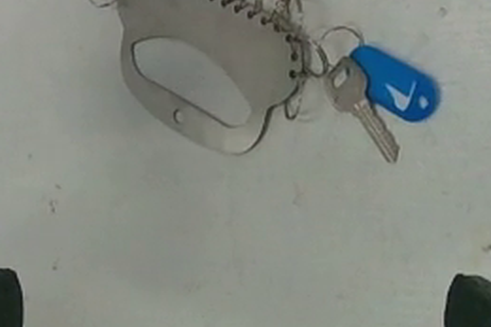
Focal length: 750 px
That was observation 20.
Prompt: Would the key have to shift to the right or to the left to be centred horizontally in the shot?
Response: Left

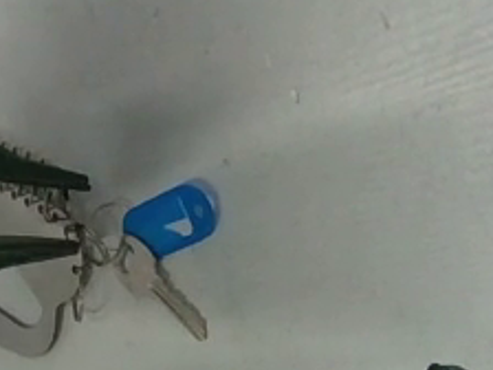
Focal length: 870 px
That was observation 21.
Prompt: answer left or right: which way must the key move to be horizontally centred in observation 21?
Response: Right

